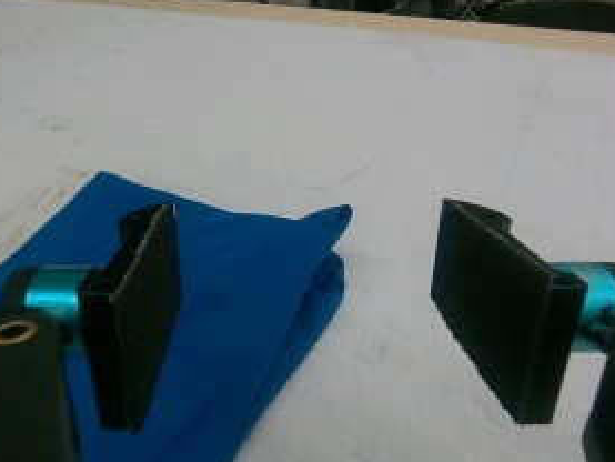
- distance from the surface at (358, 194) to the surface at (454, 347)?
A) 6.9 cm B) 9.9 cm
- B) 9.9 cm
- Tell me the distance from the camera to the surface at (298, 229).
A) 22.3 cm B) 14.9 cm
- A) 22.3 cm
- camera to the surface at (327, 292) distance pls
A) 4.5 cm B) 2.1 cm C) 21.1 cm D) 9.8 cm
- C) 21.1 cm
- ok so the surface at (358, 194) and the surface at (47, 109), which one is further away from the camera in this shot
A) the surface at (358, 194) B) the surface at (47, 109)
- B) the surface at (47, 109)
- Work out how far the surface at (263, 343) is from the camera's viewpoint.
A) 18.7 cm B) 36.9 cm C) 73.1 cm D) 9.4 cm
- A) 18.7 cm
